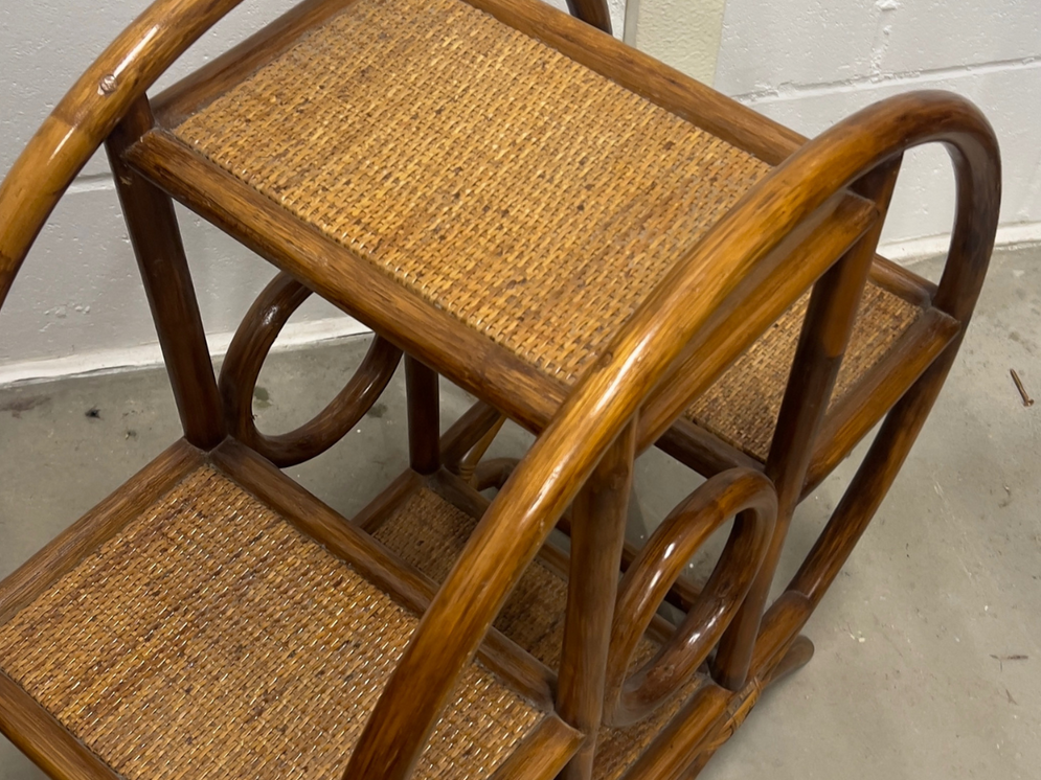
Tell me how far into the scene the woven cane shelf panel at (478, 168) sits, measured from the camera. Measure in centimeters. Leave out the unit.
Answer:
119.8
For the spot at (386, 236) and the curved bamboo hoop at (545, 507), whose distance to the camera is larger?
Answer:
spot at (386, 236)
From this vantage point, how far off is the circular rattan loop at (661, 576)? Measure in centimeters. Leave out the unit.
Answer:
123.2
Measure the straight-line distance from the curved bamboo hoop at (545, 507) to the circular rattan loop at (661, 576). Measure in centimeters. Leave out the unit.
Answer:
24.7
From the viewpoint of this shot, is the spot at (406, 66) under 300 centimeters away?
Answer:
Yes
